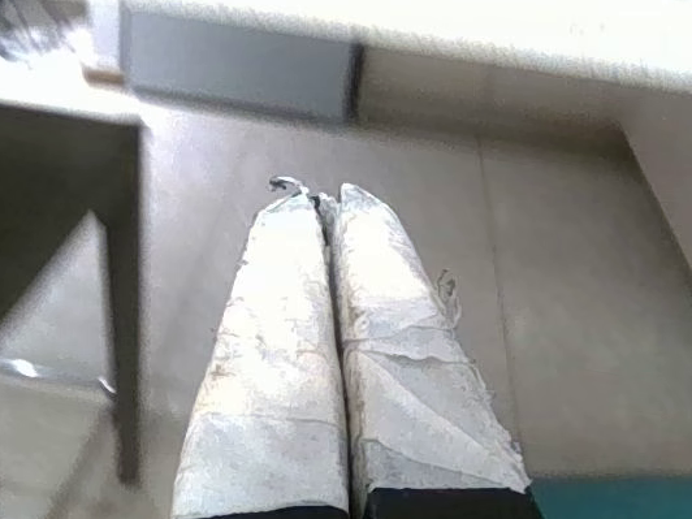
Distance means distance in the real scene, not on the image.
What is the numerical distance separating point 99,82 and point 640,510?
205.4 centimetres

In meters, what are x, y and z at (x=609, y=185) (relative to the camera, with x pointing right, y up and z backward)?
(0.629, 0.180, -2.138)

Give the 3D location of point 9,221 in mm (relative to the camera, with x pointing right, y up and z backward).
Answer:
(-266, 30, -638)

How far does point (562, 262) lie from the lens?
182.0cm

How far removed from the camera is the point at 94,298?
1.470 metres

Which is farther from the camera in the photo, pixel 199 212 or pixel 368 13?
pixel 199 212

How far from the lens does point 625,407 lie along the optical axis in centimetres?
146.7

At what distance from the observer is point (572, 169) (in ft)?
7.141

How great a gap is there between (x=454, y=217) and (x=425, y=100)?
20.08 inches

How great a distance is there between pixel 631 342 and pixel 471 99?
0.895 meters

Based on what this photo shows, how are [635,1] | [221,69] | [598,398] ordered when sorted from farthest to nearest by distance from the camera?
1. [221,69]
2. [598,398]
3. [635,1]

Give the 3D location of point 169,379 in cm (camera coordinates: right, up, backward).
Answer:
(-28.8, -19.3, -133.8)

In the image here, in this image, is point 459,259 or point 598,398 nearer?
point 598,398

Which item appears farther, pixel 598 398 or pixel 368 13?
pixel 598 398

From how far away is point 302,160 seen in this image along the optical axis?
6.662 feet

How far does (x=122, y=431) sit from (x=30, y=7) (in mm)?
1939

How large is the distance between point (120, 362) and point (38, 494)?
0.264 metres

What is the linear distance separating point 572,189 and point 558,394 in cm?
75.2

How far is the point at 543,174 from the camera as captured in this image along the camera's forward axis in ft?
6.988

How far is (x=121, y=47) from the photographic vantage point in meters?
2.212

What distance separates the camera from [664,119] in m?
2.034

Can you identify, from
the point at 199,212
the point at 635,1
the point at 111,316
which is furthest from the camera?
the point at 199,212

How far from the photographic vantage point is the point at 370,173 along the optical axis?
2.020m
